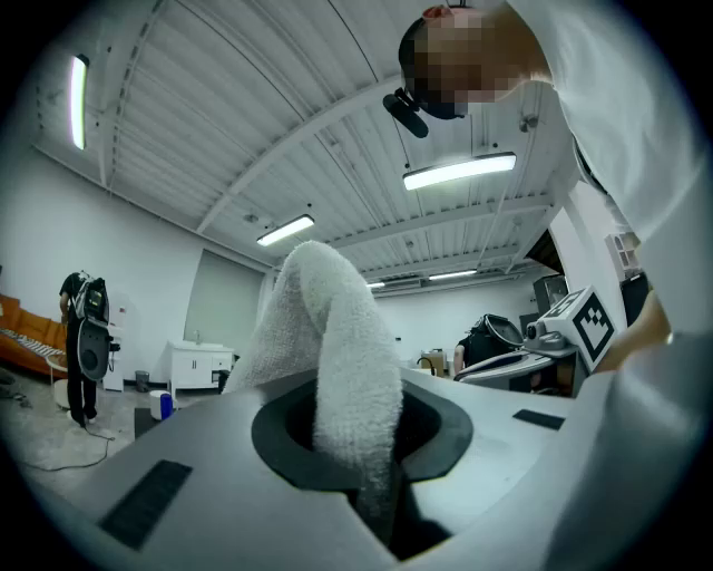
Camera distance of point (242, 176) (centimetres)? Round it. 157 cm
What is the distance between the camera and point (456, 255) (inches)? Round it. 153 in
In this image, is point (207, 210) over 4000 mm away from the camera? no
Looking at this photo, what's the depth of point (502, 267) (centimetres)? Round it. 401 cm
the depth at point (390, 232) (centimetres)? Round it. 280 cm
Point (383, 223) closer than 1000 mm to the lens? no
